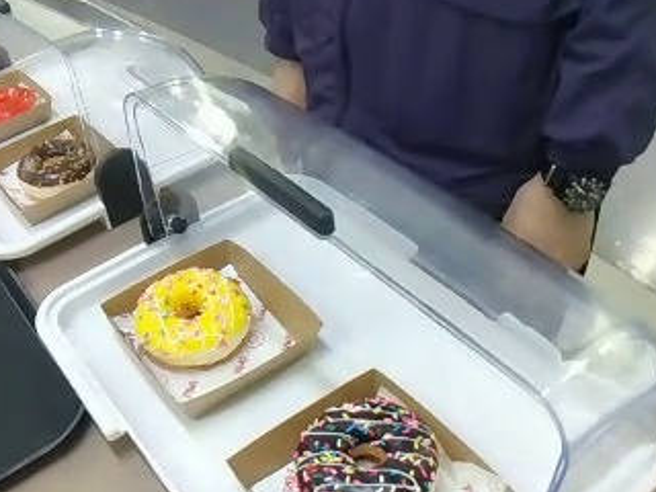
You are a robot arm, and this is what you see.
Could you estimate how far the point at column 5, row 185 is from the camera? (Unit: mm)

793 millimetres

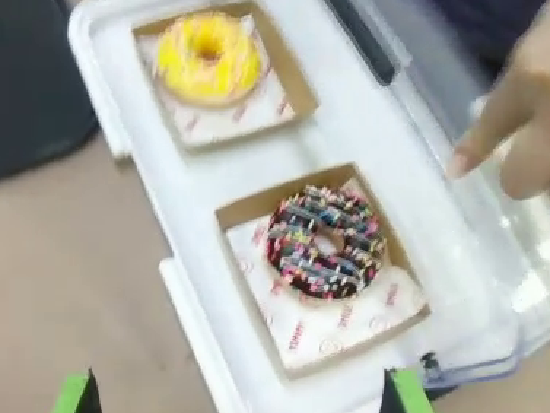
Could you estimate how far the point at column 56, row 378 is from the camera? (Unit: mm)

358 millimetres

